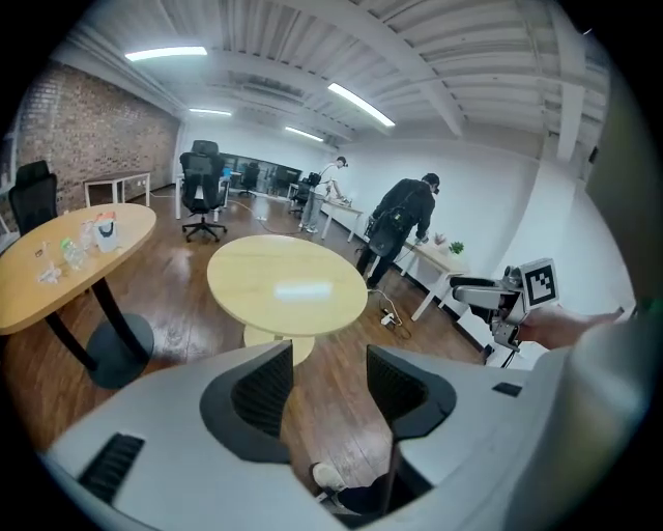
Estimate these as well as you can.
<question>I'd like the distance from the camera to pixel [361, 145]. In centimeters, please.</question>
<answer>382.9 cm</answer>
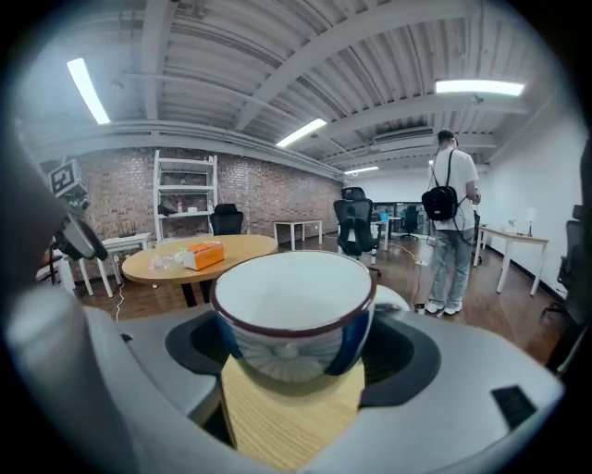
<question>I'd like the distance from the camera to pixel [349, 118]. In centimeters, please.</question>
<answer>227.9 cm</answer>
